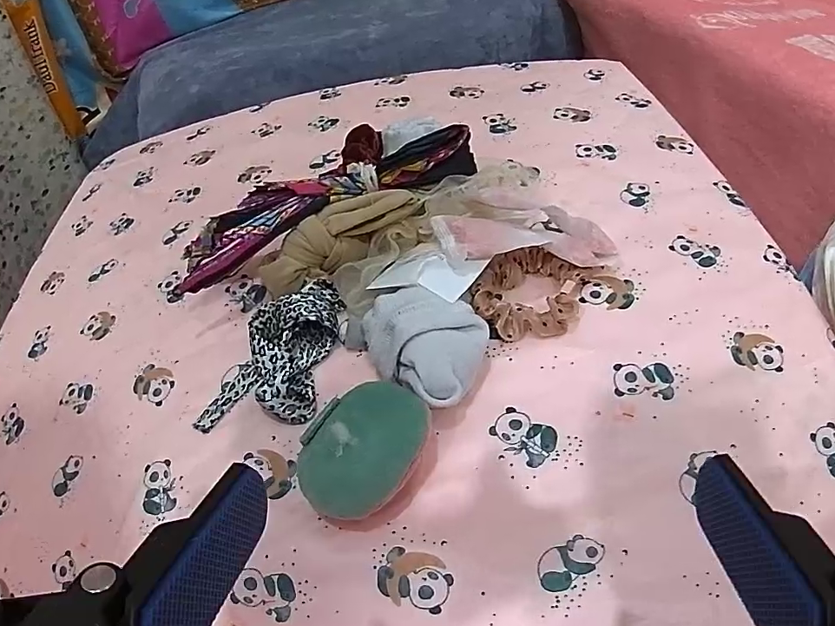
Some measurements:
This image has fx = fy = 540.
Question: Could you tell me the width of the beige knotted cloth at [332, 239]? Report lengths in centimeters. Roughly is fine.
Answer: 4

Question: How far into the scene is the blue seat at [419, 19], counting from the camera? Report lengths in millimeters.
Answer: 762

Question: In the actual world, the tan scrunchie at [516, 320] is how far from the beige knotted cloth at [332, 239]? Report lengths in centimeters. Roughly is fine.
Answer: 12

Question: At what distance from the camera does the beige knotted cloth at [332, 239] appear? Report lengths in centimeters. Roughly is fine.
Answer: 32

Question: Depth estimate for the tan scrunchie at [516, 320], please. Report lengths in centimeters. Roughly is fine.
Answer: 31

